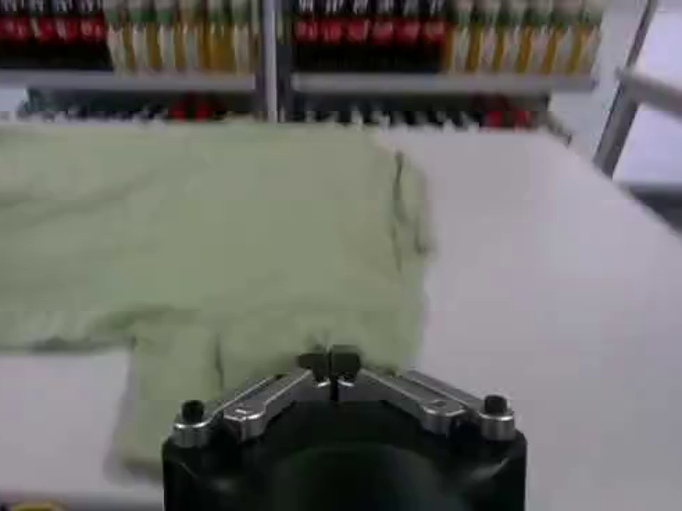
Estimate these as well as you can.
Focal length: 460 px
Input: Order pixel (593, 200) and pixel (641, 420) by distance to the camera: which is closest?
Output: Pixel (641, 420) is nearer.
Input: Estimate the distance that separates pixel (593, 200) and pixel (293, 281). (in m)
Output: I get 0.405 metres.
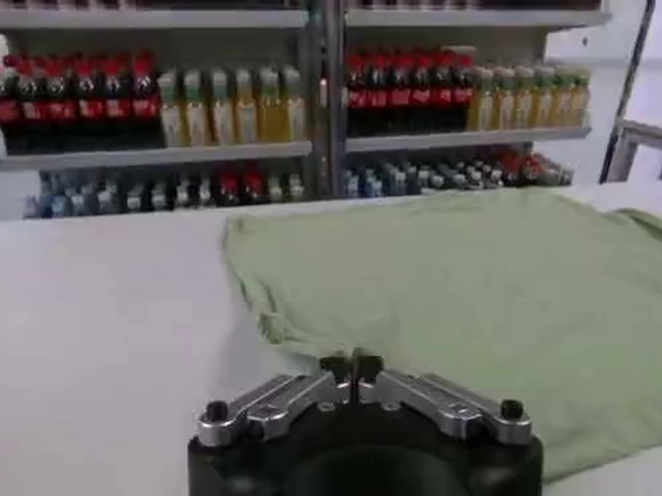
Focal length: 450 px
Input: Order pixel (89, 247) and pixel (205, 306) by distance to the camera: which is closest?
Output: Pixel (205, 306) is nearer.
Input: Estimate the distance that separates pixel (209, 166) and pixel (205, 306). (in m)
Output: I get 1.172 metres.
